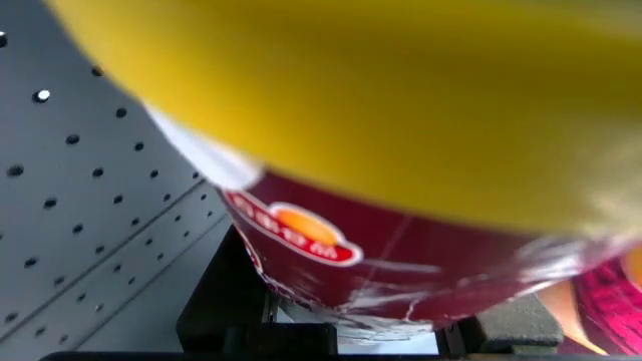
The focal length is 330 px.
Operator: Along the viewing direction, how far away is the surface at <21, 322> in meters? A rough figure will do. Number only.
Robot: 0.18
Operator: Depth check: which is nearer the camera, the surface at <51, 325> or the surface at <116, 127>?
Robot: surface at <116, 127>
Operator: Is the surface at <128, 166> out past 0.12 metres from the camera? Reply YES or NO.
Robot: YES
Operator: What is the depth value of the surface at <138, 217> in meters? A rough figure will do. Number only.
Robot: 0.22
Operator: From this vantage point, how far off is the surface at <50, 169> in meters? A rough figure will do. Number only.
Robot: 0.16
